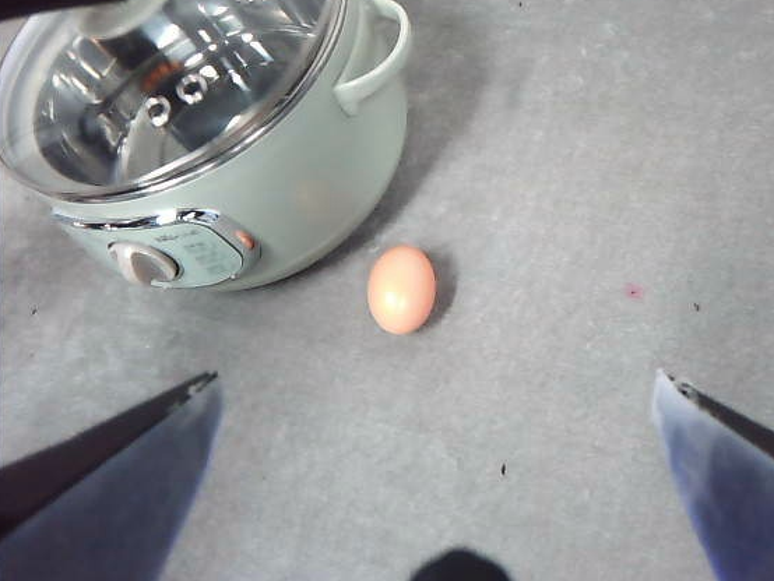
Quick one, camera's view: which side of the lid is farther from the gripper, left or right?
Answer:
left
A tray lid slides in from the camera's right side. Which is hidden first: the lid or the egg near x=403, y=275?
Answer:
the egg
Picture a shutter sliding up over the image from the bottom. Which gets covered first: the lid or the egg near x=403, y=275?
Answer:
the egg
